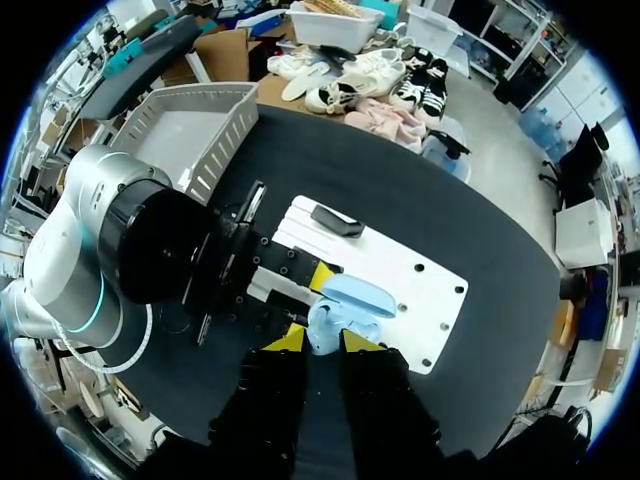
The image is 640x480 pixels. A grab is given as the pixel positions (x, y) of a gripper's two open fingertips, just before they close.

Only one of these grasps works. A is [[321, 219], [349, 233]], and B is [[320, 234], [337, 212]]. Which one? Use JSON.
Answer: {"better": "B", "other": "too_narrow"}

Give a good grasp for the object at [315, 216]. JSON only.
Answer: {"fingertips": [[328, 239], [342, 213]]}

